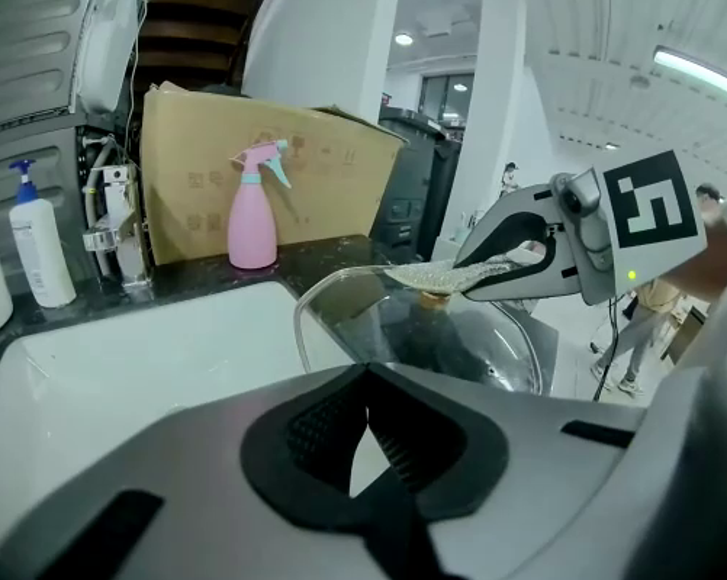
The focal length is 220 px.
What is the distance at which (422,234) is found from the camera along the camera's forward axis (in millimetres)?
1498

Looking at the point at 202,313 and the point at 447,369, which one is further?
the point at 202,313

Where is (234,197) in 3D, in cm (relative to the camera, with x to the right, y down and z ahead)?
(-22.1, -15.2, 31.9)

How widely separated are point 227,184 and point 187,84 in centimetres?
215.9

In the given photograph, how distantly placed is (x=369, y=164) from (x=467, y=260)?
0.385m

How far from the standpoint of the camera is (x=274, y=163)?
28.8cm

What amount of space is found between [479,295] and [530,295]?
0.044 m

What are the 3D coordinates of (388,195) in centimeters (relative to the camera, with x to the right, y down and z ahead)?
(12.5, -47.1, 102.0)

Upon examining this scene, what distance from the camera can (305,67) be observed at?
2.313 feet

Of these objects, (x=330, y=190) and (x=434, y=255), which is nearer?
(x=330, y=190)

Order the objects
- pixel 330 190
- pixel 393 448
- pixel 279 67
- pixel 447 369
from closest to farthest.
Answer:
pixel 393 448 < pixel 447 369 < pixel 330 190 < pixel 279 67

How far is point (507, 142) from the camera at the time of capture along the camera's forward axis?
3.262ft

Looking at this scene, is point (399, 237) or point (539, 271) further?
point (399, 237)

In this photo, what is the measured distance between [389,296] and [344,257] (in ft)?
0.509

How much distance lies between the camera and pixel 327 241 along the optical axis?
50.1 cm

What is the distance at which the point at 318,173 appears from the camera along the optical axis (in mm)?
391

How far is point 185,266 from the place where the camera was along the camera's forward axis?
0.313 metres

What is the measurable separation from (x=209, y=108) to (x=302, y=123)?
0.155 m

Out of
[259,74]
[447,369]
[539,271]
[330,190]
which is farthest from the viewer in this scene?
[259,74]

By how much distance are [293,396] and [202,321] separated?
0.768 feet

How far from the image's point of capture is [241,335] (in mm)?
232

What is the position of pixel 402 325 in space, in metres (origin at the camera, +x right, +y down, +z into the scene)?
(0.050, 0.046, 0.278)

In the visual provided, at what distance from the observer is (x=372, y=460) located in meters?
0.143
